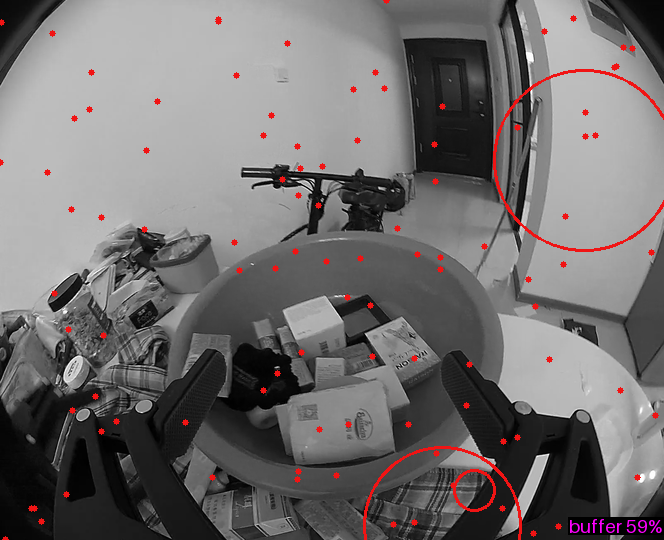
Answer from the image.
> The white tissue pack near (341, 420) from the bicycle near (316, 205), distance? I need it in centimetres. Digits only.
74.9
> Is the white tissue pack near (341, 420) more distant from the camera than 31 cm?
no
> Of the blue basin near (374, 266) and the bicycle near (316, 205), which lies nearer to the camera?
blue basin
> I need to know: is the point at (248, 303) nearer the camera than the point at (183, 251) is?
yes
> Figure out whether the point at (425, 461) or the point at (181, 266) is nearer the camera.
point at (425, 461)
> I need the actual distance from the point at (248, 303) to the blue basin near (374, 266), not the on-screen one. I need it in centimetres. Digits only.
19.1
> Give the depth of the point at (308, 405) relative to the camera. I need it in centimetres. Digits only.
17.0
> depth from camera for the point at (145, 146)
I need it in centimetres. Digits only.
57.0
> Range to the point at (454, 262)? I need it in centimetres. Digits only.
29.4
